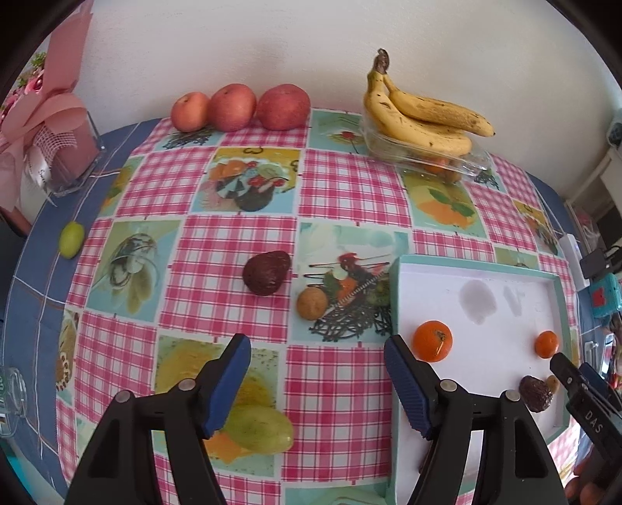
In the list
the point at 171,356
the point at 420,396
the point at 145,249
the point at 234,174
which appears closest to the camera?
the point at 420,396

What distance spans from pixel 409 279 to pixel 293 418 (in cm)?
16.3

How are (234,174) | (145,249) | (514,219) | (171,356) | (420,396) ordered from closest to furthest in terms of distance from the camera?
(420,396) → (171,356) → (145,249) → (234,174) → (514,219)

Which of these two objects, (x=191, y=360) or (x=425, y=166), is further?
(x=425, y=166)

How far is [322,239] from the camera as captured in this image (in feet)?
0.755

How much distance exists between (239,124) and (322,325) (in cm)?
30.0

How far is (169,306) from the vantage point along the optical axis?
19.3 centimetres

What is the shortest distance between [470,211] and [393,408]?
26.2cm

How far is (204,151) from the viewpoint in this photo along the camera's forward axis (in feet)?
0.894

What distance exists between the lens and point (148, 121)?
1.058 ft

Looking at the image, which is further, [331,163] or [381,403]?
[331,163]

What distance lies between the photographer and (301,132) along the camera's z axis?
308mm

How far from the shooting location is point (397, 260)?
7.75 inches

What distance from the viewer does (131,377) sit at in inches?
6.31

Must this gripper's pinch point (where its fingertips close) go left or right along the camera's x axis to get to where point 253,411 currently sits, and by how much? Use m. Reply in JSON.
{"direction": "left", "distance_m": 0.042}

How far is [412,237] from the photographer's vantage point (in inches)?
9.40

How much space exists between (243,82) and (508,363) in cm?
55.1

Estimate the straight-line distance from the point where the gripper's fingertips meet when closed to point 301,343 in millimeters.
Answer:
67

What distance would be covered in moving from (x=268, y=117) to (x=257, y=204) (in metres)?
0.147

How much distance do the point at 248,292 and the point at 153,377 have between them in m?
0.122

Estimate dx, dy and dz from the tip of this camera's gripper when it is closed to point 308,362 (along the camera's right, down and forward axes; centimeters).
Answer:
(-0.5, 3.8, 5.6)

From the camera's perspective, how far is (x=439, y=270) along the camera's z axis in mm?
216

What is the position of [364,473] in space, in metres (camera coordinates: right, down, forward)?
(0.042, 0.171, 0.147)

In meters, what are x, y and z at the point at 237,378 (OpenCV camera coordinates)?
(-0.034, 0.046, 0.094)

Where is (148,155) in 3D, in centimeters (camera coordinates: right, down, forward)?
(-25.7, -18.4, 26.9)

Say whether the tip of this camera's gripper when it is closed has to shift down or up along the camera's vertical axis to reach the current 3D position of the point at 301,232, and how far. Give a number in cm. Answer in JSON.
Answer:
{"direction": "up", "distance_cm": 7.5}

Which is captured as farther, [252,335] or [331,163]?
[331,163]
